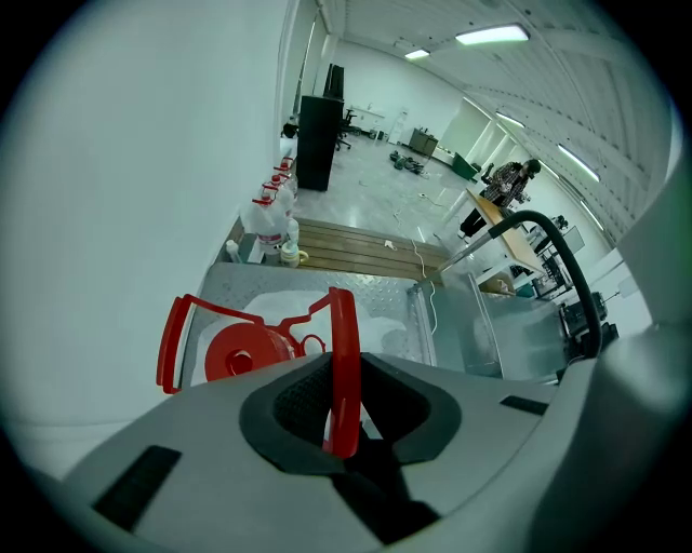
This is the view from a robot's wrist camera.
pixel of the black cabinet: (320, 140)
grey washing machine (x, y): Not in this picture.
